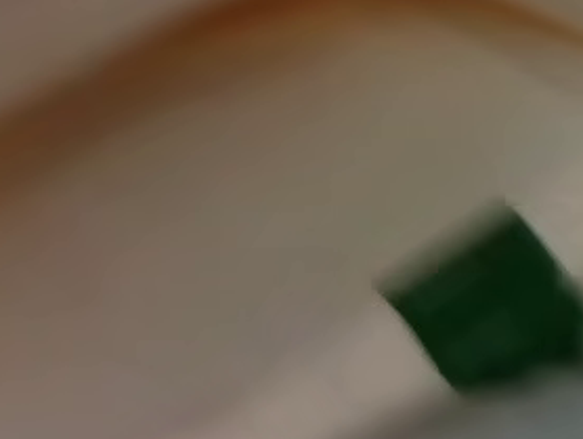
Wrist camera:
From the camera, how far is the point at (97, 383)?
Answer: I'd estimate 35.9 centimetres.
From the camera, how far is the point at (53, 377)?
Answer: I'd estimate 36.2 centimetres.
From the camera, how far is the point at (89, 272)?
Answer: I'd estimate 38.6 centimetres.
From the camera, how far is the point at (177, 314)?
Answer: I'd estimate 37.1 centimetres.
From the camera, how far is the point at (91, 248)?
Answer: I'd estimate 39.2 centimetres.
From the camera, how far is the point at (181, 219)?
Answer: I'd estimate 39.4 centimetres.
